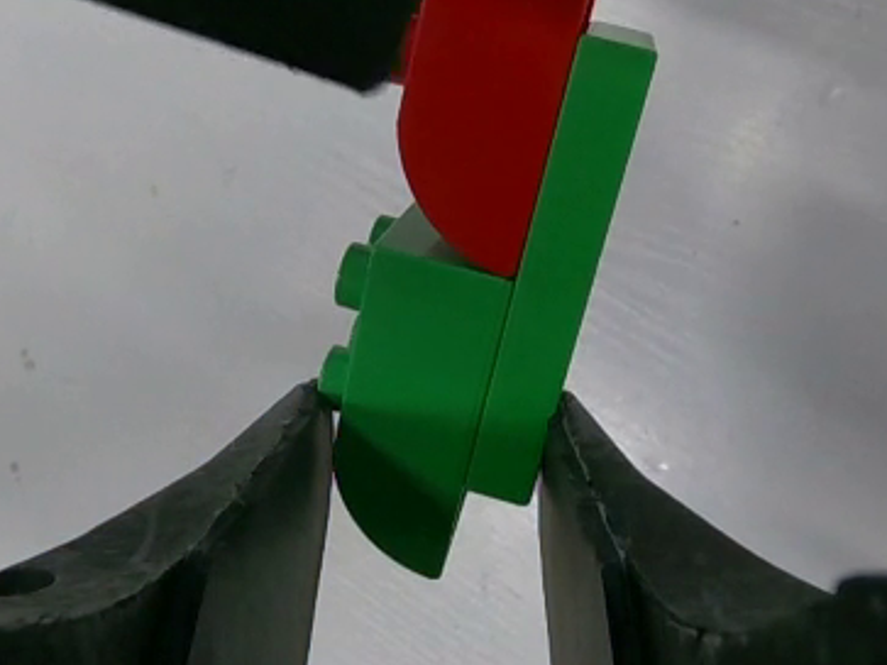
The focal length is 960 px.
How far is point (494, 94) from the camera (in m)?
0.106
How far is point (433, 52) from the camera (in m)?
0.105
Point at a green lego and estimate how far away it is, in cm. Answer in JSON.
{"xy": [614, 62], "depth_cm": 10.5}
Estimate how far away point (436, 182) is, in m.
0.110
